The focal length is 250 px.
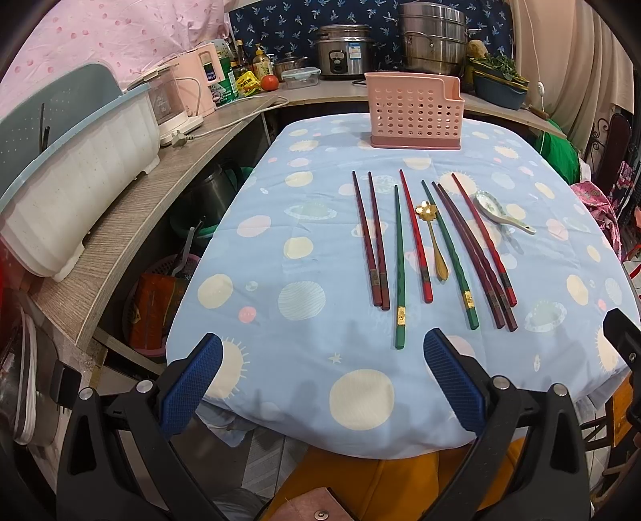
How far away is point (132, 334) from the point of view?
394 mm

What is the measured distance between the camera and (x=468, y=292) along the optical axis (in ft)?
0.69

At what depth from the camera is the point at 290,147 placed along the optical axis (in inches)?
19.12

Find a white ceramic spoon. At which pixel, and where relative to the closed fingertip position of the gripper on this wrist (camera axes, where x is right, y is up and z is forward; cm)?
[500,213], offset (24.8, 10.0, 14.1)

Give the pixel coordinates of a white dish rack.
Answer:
(76, 188)

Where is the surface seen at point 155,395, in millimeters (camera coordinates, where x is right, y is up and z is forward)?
(-57, -46, 60)

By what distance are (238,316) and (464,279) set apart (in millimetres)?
236

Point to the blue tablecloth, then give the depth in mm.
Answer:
(305, 225), 312 mm

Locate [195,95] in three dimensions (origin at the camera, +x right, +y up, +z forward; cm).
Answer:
(-38.1, 50.1, 55.3)

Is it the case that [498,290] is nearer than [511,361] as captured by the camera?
No

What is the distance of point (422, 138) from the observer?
0.40 metres

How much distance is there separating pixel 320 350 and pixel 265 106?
0.65m

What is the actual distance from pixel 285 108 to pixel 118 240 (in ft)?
2.24

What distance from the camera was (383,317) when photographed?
0.716 ft

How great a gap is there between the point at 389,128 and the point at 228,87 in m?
0.67

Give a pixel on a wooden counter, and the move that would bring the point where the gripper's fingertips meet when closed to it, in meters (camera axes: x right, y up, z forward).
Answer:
(132,225), offset (-0.266, 0.084, 0.140)

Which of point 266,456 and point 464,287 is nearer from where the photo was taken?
point 464,287

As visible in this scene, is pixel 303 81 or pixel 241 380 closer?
pixel 241 380

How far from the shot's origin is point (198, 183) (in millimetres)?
574

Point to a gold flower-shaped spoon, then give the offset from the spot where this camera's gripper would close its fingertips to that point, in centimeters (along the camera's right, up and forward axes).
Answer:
(432, 241), offset (13.0, 5.7, 13.6)

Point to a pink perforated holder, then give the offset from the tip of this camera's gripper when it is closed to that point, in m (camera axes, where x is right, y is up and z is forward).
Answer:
(414, 112), offset (0.167, 0.298, 0.231)

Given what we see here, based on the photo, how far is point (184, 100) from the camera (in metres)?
0.54

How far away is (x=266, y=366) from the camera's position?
0.663 feet
